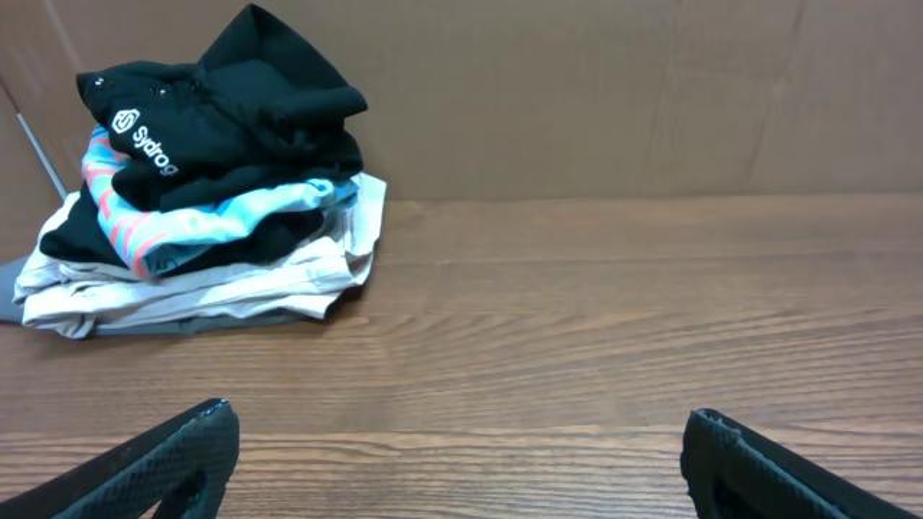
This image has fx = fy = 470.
- whats the distance to the black fabric near (78, 244) from the gripper fingers
Give it in mm. Spell it out.
- Three hundred seventy-two millimetres
